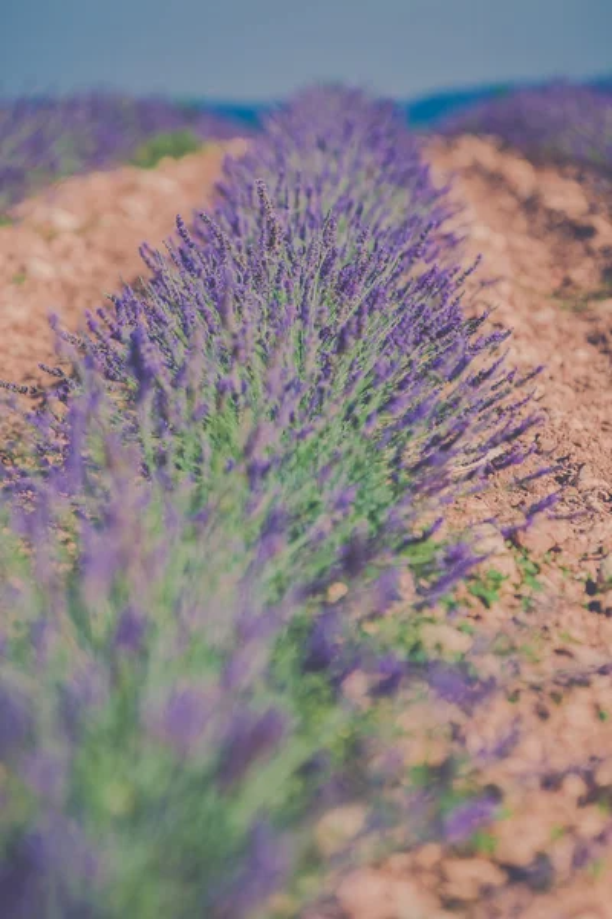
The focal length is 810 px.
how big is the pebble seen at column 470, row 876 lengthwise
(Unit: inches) 2.3in
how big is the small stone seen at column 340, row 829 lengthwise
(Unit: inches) 2.2in
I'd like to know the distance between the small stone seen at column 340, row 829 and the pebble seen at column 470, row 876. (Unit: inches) 5.5in
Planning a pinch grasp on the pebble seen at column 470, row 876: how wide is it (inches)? 1.6in
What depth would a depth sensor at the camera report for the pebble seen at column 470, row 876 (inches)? 30.6in
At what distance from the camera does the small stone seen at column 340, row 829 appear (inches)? 29.7in
